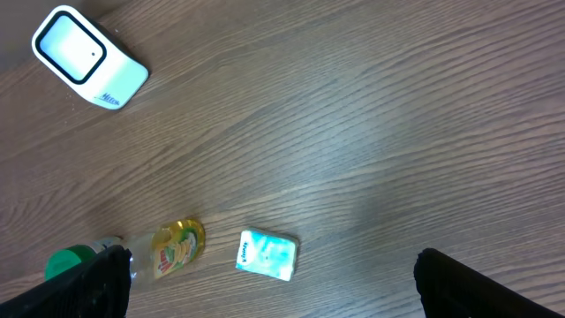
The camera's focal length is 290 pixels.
**Question:** In gripper-forward terms, how far away is the bottle at (165, 248) from the tips? Report lengths in cm.
**Answer:** 18.4

**Question:** Would the gripper have to move left or right to meet the ribbed green lid at (67, 257)?
**Answer:** left

**Question:** Depth of the ribbed green lid at (67, 257) from the viewer? Report lengths in cm.
**Answer:** 37.1

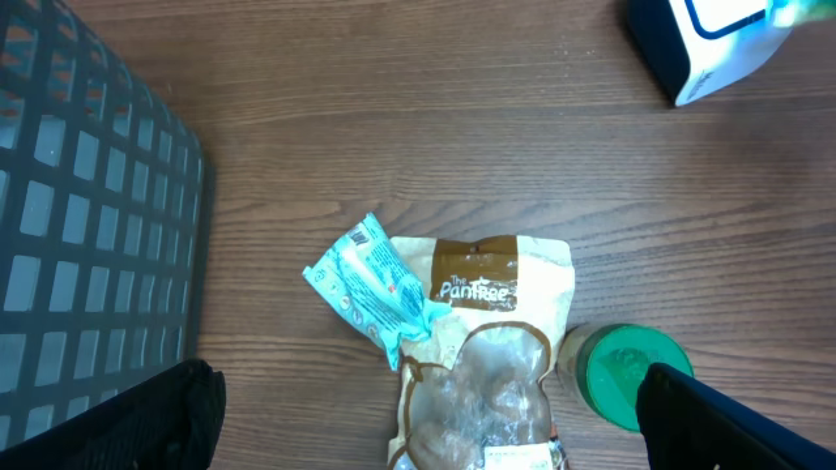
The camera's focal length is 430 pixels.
**Question:** In gripper-forward terms, how far away is the teal packet at (361, 278) from the tips? Report lengths in cm.
**Answer:** 21.5

**Question:** Would the gripper have to move left or right to meet the snack pouch at (474, 411)?
**Answer:** right

**Question:** Depth of the snack pouch at (474, 411) from the viewer? Report lengths in cm.
**Answer:** 31.3

